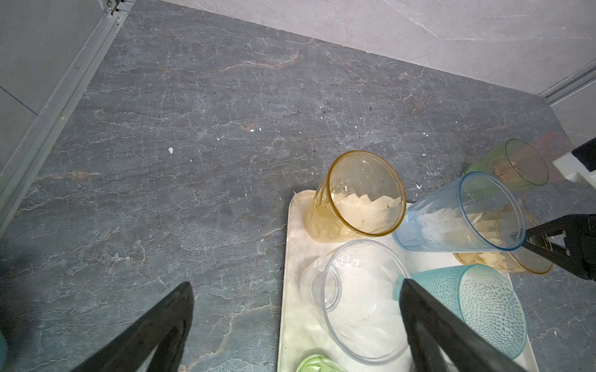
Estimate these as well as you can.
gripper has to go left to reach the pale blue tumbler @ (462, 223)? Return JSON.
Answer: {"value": false}
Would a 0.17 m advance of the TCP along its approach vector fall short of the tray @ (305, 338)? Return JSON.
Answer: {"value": false}
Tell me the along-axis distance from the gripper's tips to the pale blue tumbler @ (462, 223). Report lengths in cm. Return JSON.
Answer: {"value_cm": 11.5}
